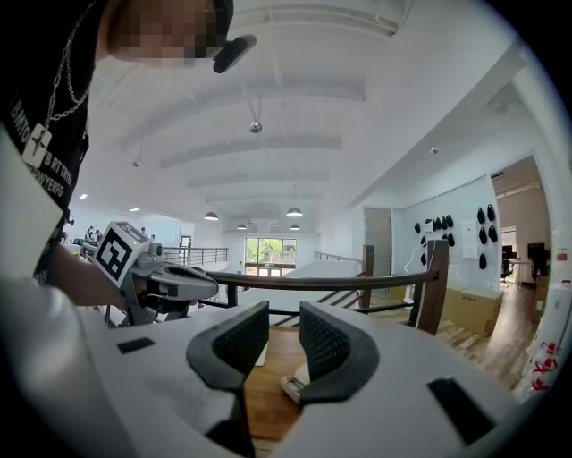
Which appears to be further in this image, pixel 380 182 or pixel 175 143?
pixel 175 143

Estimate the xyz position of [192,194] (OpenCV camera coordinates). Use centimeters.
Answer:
(-399.0, -165.6, 493.2)

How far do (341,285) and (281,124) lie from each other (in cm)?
307.2

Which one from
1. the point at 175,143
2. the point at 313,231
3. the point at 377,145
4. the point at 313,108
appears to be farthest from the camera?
the point at 313,231

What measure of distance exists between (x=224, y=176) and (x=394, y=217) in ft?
17.473

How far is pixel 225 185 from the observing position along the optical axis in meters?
4.482

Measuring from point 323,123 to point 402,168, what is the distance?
1.947 meters

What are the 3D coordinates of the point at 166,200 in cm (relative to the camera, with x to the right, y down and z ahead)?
(-461.6, -126.3, 411.2)

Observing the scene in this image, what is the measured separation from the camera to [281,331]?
66.3cm

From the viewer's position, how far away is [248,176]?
420.3 centimetres

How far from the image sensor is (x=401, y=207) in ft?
9.763

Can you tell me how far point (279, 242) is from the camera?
5.688 m

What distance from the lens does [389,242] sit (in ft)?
10.215

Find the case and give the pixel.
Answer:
(295,382)

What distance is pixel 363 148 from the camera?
182.6 centimetres

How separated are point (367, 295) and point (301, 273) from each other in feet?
4.032

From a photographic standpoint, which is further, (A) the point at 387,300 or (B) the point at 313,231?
(B) the point at 313,231

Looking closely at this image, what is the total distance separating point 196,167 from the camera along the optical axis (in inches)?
139.54
